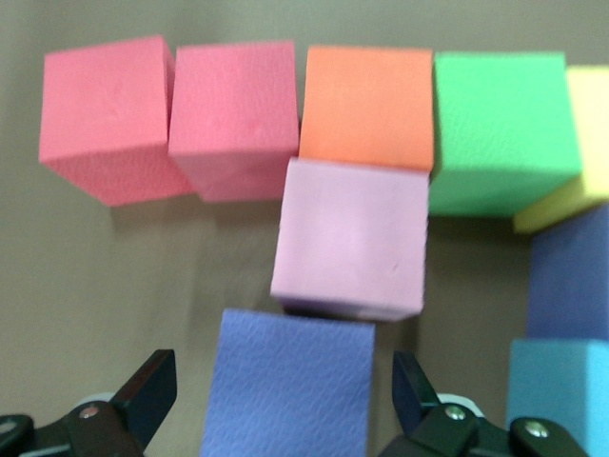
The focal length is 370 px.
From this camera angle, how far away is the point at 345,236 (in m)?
0.153

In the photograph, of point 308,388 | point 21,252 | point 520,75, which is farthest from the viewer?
point 21,252

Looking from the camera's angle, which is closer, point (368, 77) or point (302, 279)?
point (302, 279)

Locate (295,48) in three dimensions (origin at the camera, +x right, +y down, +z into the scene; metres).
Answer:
(-0.008, -0.126, 0.251)

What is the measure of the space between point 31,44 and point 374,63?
0.810 feet

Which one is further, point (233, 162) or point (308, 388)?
point (233, 162)

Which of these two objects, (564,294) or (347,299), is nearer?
(347,299)

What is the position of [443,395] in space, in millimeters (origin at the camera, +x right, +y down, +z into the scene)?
(70, 84, 189)

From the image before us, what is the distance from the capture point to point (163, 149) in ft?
0.572

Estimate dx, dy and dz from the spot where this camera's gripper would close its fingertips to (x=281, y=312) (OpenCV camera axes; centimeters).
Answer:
(-0.4, -1.8, 4.0)

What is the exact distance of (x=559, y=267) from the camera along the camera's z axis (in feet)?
0.587

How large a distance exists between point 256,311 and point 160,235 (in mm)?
74

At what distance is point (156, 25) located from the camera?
0.853 feet

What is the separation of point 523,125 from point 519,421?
0.123 metres

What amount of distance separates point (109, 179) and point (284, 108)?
0.327 ft

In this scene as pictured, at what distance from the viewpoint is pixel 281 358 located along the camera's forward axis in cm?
14.0

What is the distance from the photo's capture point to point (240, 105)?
0.172 metres

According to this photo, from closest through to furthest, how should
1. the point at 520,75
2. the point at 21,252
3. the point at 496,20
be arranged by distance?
the point at 520,75 < the point at 21,252 < the point at 496,20

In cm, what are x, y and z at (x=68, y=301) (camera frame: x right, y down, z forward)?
(-13.7, 3.9, 20.9)

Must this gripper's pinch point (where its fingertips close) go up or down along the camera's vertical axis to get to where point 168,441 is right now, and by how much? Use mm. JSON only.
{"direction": "down", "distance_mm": 45}

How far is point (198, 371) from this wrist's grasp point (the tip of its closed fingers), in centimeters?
6.0

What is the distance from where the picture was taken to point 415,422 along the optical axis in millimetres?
117

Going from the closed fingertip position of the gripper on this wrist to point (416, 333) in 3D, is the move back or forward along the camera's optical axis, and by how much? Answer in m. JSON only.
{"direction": "forward", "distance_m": 0.035}

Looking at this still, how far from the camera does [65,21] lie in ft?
0.864

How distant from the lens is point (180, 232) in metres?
0.218

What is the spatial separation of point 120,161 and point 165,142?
2.8 cm
